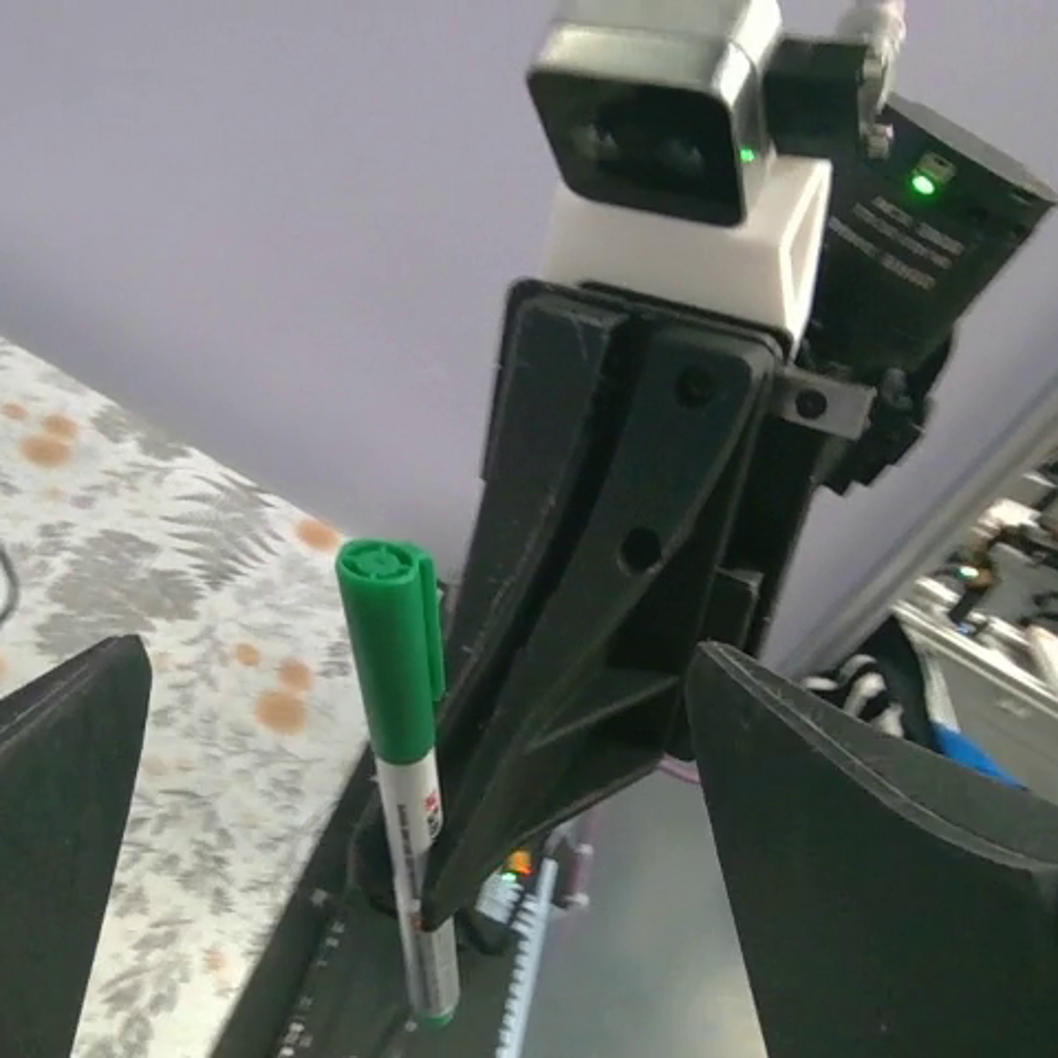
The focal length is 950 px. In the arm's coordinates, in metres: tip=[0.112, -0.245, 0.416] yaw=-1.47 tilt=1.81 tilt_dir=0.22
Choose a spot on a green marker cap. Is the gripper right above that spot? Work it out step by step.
Green marker cap: pixel (382, 571)
Going straight down, the gripper lands at: (422, 658)
Offset right in the picture ~ -0.014 m
Offset up in the picture ~ -0.005 m, after correcting for the viewing angle (in raw pixels, the point is above the landing spot)
Picture right, in the arm's axes = (cos(yaw), sin(yaw)) = (cos(-1.47), sin(-1.47)) = (0.101, -0.995)
Picture up, in the arm's axes = (-sin(yaw), cos(yaw)) = (0.995, 0.101)
Move = offset right * picture right + offset up * picture up = -0.014 * (0.101, -0.995) + (-0.005) * (0.995, 0.101) = (-0.006, 0.013) m
Target = tip + move = (0.112, -0.245) + (-0.006, 0.013) = (0.106, -0.232) m
Length of the move = sqrt((-0.006)**2 + 0.013**2) = 0.014 m
Lined up (within 0.02 m)? 0.014 < 0.02, so yes
